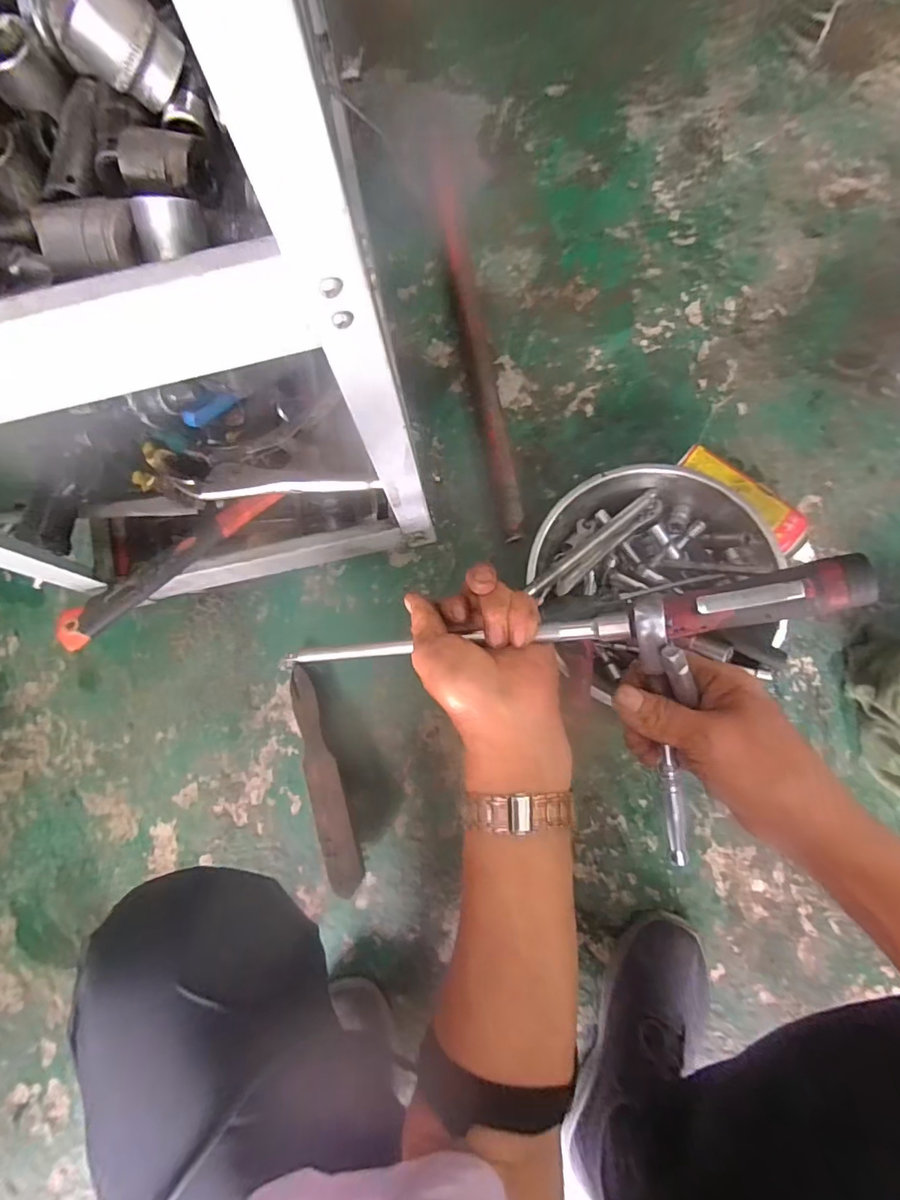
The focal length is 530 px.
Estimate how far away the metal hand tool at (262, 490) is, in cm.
50.5
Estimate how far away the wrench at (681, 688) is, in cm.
32.7
